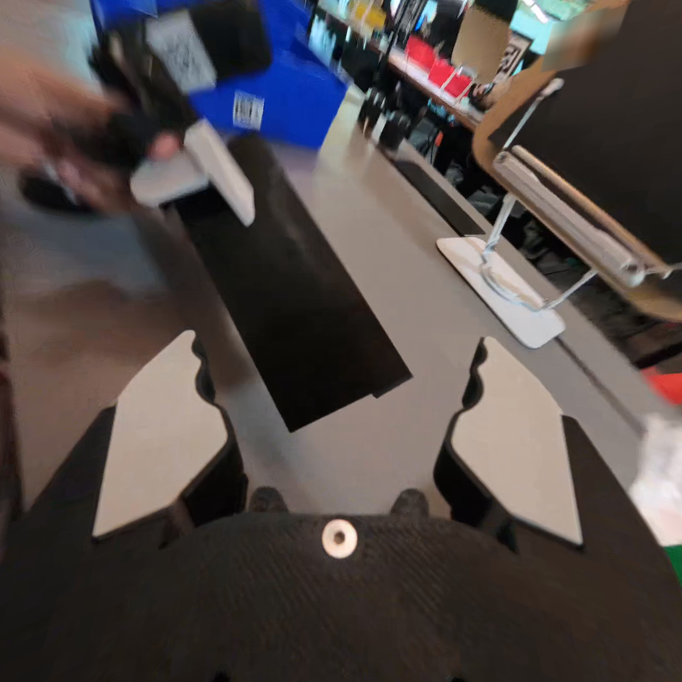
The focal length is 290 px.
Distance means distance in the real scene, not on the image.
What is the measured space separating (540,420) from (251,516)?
0.256 ft

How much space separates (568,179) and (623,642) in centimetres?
42.2

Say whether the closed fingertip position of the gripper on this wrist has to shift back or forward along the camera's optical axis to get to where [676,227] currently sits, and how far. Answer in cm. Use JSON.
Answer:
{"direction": "forward", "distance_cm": 13.2}

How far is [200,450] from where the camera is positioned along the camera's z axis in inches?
2.74

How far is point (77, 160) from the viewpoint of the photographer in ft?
0.585

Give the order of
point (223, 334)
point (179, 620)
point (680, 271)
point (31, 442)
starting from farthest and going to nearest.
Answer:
point (680, 271) > point (223, 334) > point (31, 442) > point (179, 620)

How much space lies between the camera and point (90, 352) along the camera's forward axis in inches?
6.95

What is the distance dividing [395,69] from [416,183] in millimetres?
1949

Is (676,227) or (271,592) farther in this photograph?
(676,227)

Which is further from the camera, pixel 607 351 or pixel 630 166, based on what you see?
pixel 607 351

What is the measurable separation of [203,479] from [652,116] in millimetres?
486

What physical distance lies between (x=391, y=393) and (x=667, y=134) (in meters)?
0.375

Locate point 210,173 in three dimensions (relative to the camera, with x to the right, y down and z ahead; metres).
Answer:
(-0.075, -0.096, 0.164)

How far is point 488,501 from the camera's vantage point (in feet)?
0.201

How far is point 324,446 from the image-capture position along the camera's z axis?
0.668 ft

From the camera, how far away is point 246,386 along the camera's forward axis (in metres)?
0.205

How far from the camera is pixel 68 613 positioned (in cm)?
4.5

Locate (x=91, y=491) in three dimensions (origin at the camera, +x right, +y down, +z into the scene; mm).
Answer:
(-53, 32, 60)

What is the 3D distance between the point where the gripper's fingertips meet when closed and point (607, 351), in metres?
0.598

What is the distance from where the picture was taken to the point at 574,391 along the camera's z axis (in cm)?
38.7

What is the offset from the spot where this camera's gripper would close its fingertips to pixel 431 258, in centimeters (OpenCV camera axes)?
(13.8, -11.8, 29.0)

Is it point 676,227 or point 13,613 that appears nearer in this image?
point 13,613

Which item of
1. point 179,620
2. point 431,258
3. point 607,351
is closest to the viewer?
point 179,620

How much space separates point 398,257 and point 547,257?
3.154 m

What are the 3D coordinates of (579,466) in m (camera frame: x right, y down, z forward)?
(0.057, 0.030, 0.068)

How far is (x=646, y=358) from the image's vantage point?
1518 millimetres

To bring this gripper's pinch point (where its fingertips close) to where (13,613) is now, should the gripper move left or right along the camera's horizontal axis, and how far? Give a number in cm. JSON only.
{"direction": "left", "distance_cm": 5.0}
